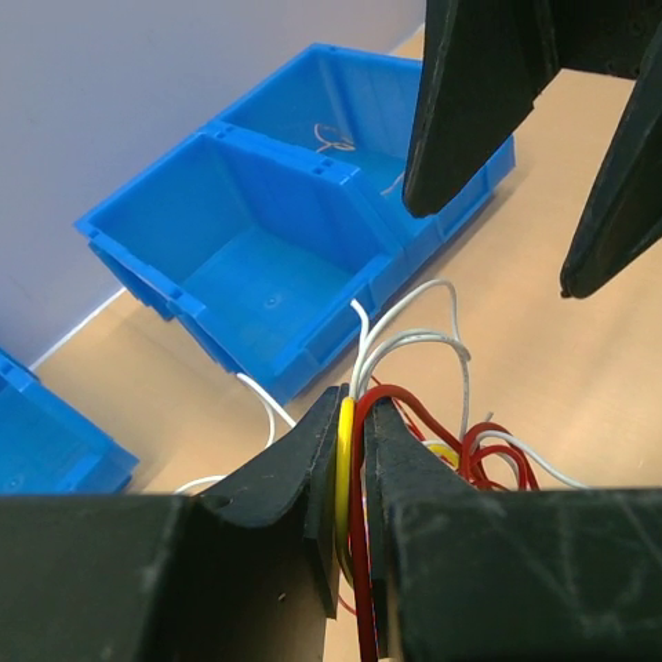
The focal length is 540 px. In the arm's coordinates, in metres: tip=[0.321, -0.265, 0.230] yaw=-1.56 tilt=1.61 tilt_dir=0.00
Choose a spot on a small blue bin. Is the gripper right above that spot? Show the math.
Small blue bin: pixel (272, 219)
Going straight down, the gripper lands at: (473, 607)
Error right in the image ≈ -0.150 m
Error up in the image ≈ 0.355 m
Image right, in the arm's axes = (cos(yaw), sin(yaw)) = (cos(-1.56), sin(-1.56)) = (0.011, -1.000)
Image up, in the arm's axes = (-sin(yaw), cos(yaw)) = (1.000, 0.011)
Move = error right × image right + error up × image up = -0.150 × (0.011, -1.000) + 0.355 × (1.000, 0.011) = (0.353, 0.154) m
Target = tip + move = (0.321, -0.265) + (0.353, 0.154) = (0.674, -0.111) m
Distance to move = √(0.353² + 0.154²) = 0.385 m
Lined up (within 0.02 m)? 0.385 ≥ 0.02, so no
